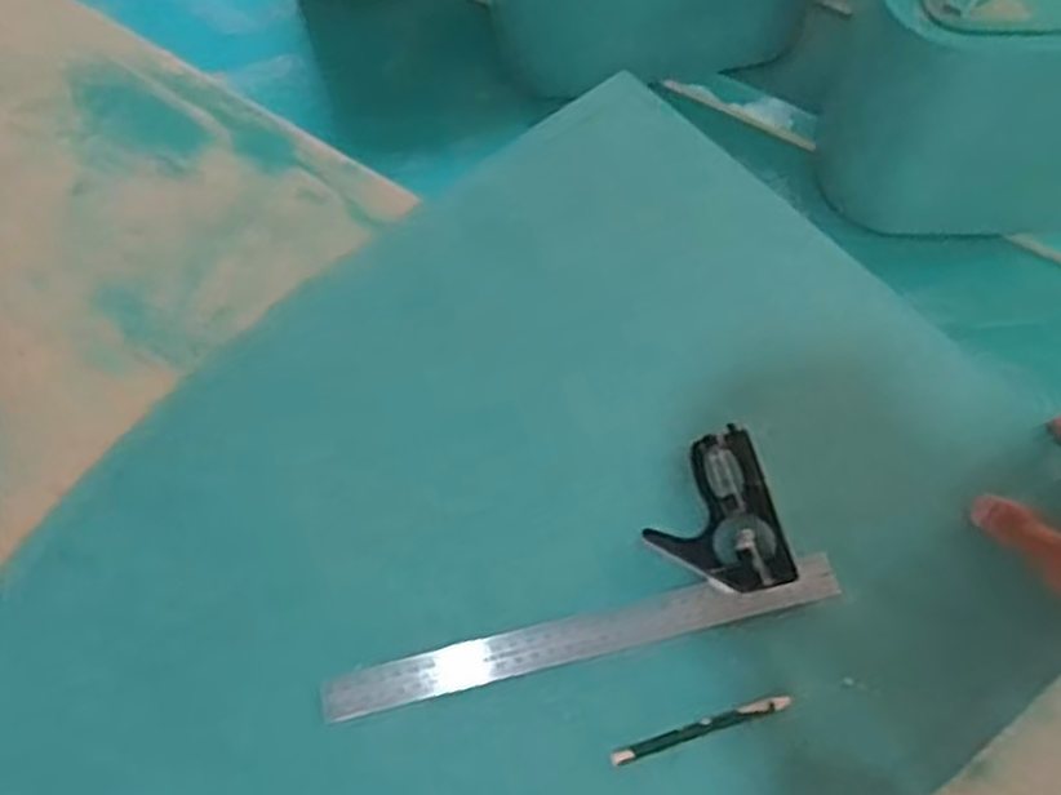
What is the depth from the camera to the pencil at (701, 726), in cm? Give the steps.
Edges: (610, 760), (791, 698)
Real span across the view ≈ 10.7 cm
Span in pixels = √((791 - 610)² + (760 - 698)²) = 191 px
Focal length ≈ 980 px
Distance from the camera = focal length × real span / span in pixels = 980 × 10.7 / 191 = 54.9 cm
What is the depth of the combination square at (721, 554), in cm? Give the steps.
Edges: (319, 694), (830, 566)
Real span across the view ≈ 31.5 cm
Span in pixels = √((830 - 319)² + (694 - 566)²) = 527 px
Distance from the camera = focal length × real span / span in pixels = 980 × 31.5 / 527 = 58.6 cm
